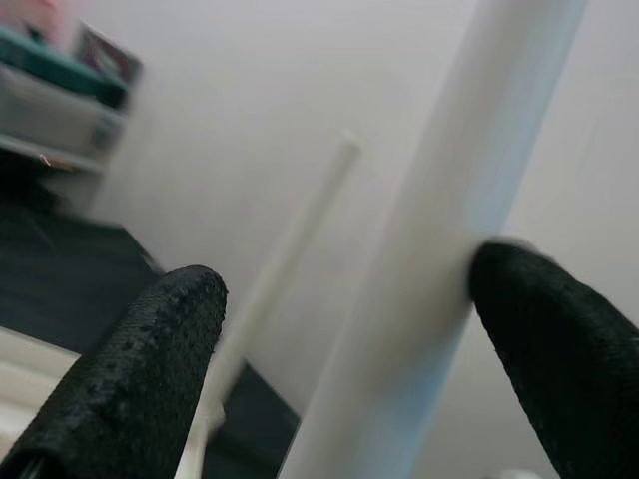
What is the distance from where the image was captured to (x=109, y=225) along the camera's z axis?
86.6 cm

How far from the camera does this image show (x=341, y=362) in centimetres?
9.7

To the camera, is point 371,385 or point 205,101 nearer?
point 371,385

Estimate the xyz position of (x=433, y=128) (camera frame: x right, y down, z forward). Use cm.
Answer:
(2.7, -2.7, 10.1)

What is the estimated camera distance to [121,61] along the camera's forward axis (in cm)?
86.5

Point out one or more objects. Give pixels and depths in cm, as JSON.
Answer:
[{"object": "white table leg", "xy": [449, 219], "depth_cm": 9.2}]

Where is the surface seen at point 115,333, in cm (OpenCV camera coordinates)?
(-3.4, 1.6, 6.4)

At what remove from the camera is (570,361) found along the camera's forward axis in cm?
6.6

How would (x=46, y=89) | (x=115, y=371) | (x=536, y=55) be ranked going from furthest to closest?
(x=46, y=89), (x=536, y=55), (x=115, y=371)

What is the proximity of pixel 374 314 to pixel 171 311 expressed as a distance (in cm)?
4.6

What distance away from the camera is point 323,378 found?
10.1 cm

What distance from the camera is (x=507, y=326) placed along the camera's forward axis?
82 millimetres

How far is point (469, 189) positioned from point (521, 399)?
46mm

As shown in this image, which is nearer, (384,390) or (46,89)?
(384,390)

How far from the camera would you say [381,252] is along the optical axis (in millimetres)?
100

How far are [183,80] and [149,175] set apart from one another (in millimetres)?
203

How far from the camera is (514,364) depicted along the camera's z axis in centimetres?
8.0
